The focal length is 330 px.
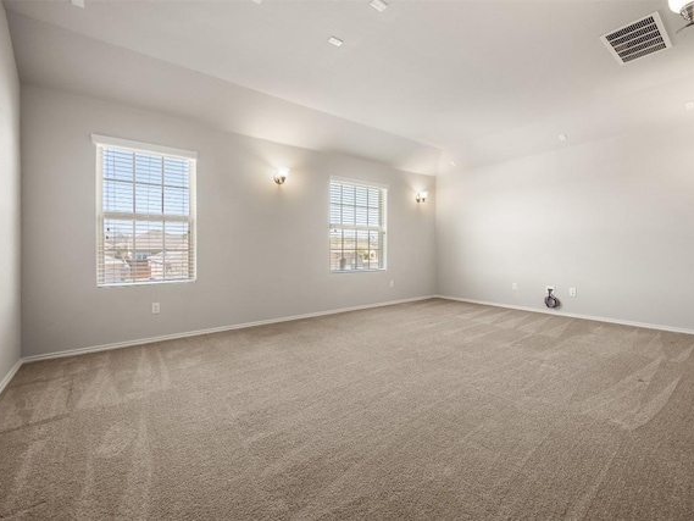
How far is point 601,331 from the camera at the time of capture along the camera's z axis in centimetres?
415

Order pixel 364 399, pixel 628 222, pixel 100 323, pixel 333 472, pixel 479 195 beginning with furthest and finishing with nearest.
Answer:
pixel 479 195, pixel 628 222, pixel 100 323, pixel 364 399, pixel 333 472

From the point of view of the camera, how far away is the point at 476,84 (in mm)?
3598

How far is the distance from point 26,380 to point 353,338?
2934 millimetres

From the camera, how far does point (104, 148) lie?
11.8ft

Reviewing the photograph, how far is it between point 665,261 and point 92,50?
668 centimetres

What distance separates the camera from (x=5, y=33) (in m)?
2.65

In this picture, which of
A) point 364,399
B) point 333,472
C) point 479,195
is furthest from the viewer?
point 479,195

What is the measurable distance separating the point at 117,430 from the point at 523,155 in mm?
6232

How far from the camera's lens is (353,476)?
1.61 m

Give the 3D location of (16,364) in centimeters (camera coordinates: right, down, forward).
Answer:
(-294, 92, 306)

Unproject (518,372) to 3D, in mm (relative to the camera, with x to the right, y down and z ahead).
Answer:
(1486, 967, 2842)

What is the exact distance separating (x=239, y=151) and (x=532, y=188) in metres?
4.62

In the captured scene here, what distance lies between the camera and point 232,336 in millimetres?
4108

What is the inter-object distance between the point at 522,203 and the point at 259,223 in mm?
4327

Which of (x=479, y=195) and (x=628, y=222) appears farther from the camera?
(x=479, y=195)

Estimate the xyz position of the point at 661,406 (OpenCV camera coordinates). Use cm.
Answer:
(215, 100, 222)

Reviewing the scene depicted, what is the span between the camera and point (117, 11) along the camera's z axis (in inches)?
102

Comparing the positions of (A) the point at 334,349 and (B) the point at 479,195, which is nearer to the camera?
(A) the point at 334,349

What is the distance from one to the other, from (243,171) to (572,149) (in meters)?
4.86

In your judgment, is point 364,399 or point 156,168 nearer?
point 364,399

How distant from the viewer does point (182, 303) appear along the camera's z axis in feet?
13.3

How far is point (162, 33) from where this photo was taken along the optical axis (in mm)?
2835
